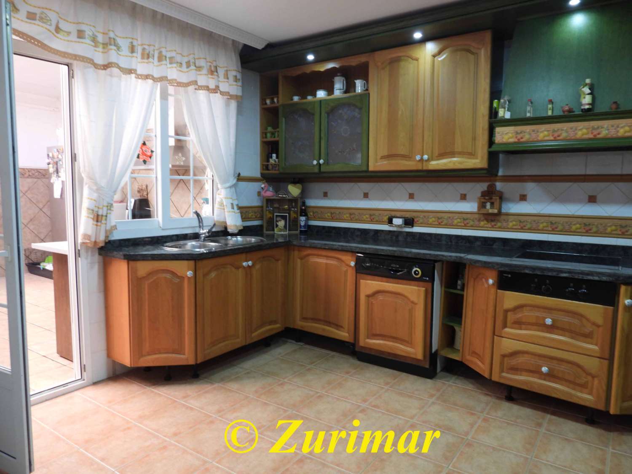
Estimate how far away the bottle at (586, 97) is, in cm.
255.9
